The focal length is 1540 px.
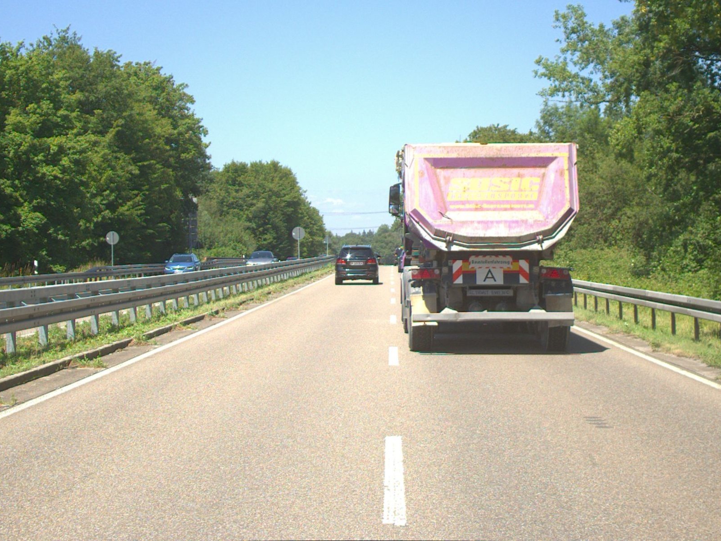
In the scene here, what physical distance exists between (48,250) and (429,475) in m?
66.9

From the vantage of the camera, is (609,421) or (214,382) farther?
(214,382)

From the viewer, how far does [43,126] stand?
75.1m

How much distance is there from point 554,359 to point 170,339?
7856 millimetres

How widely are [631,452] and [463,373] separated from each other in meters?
7.80

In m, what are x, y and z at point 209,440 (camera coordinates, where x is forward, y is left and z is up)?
(12.66, 1.24, -1.38)

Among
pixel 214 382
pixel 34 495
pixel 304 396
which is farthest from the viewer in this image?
pixel 214 382

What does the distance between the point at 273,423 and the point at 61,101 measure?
212 feet

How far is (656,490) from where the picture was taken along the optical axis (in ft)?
32.8

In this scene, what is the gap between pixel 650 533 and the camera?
8521 millimetres

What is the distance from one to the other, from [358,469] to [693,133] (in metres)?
42.2

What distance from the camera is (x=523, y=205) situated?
2129cm

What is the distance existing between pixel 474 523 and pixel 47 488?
2994mm

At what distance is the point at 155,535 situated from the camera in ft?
27.2

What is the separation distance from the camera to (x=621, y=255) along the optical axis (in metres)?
62.7

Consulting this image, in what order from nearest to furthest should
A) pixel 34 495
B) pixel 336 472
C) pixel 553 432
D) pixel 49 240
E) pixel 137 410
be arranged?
1. pixel 34 495
2. pixel 336 472
3. pixel 553 432
4. pixel 137 410
5. pixel 49 240

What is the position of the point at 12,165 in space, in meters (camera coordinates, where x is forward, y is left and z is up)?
(75.93, 17.11, 5.14)

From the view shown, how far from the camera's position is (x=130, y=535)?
831cm

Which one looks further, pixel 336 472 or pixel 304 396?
pixel 304 396

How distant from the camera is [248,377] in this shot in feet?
62.8

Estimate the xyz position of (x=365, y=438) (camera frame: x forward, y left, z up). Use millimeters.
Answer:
(12808, -37, -1381)

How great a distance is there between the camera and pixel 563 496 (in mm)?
9772

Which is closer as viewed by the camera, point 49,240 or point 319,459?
point 319,459
